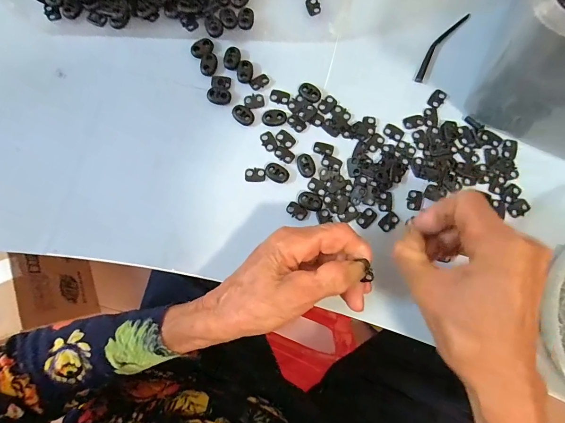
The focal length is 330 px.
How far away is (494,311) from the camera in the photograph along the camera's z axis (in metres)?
0.186

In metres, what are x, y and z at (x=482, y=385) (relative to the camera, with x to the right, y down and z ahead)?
(0.112, 0.098, 0.187)

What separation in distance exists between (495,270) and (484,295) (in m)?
0.015

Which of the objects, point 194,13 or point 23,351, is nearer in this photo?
point 23,351

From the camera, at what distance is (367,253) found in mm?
240

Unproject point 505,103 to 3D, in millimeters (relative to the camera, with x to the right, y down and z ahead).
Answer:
(200, -97, 300)

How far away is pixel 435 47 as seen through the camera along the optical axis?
12.43 inches

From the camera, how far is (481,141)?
30.0cm

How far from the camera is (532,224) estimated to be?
283 millimetres

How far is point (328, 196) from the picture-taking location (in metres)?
0.296

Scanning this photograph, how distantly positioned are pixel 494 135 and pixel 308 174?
0.171 metres

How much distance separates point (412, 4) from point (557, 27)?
0.611 ft

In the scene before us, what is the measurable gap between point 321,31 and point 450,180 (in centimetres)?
18.4

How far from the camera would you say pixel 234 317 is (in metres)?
0.226

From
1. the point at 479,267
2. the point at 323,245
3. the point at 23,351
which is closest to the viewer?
the point at 479,267

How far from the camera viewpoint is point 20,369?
25.6 cm

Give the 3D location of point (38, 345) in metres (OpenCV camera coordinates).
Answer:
(-0.195, 0.107, 0.266)

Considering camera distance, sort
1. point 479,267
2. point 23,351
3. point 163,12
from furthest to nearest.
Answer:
point 163,12 > point 23,351 > point 479,267

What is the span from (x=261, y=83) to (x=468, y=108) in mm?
190

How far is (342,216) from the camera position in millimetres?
294

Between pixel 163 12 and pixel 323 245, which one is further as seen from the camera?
pixel 163 12

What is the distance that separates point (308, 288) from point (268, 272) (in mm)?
30

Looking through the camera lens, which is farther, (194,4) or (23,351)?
(194,4)
